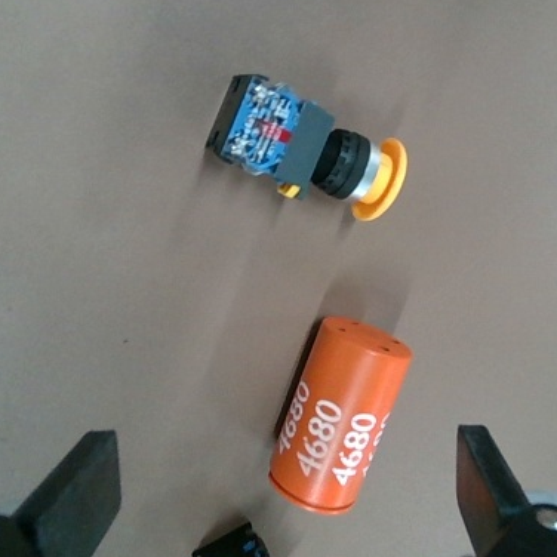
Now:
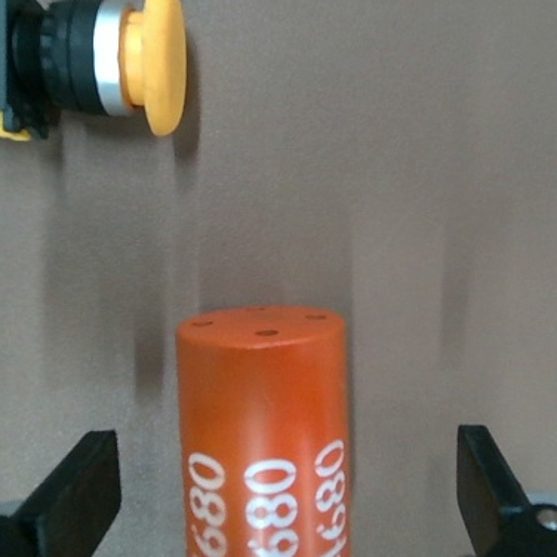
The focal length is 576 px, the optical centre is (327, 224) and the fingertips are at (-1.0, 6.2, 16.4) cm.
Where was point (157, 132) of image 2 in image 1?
[362, 218]
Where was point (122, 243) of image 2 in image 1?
[292, 260]
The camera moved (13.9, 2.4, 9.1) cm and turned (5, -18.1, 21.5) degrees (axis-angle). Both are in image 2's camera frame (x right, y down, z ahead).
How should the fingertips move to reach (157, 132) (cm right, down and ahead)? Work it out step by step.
Match in image 1: (362, 218)
Lens distortion: small
With the camera's turn undone = (362, 218) rotated by (-5, 18.1, -21.5) degrees = (555, 220)
Disparity in x = 555 - 157 = 398 px
Pixels from centre = 555 - 327 = 228 px
Depth = (focal length * move right - pixels from centre * move ahead) / disparity = (576 * 13.9 - 228 * 9.1) / 398 = (8006.4 - 2074.8) / 398 = 5931.6 / 398 = 14.9 cm
Right of the camera = (x - centre x) * depth / focal length = (157 - 327) * 14.9 / 576 = -4.4 cm
Down from the camera = (y - centre y) * depth / focal length = (132 - 224) * 14.9 / 576 = -2.4 cm
Offset = (right, down, depth) - fingertips = (-4.4, -2.4, 14.9) - (-1.0, 6.2, 16.4) = (-3.4, -8.6, -1.5) cm
Between the fingers? no
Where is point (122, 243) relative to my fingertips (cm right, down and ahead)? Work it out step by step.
Match in image 1: (292, 260)
Lens distortion: small
With the camera's turn undone = (292, 260) rotated by (-5, 18.1, -21.5) degrees = (500, 288)
Disparity in x = 500 - 122 = 378 px
Pixels from centre = 500 - 327 = 173 px
Depth = (focal length * move right - pixels from centre * move ahead) / disparity = (576 * 13.9 - 173 * 9.1) / 378 = (8006.4 - 1574.3) / 378 = 6432.1 / 378 = 17.0 cm
Right of the camera = (x - centre x) * depth / focal length = (122 - 327) * 17.0 / 576 = -6.1 cm
Down from the camera = (y - centre y) * depth / focal length = (243 - 224) * 17.0 / 576 = 0.6 cm
Offset = (right, down, depth) - fingertips = (-6.1, 0.6, 17.0) - (-1.0, 6.2, 16.4) = (-5.1, -5.6, 0.6) cm
Between the fingers? no
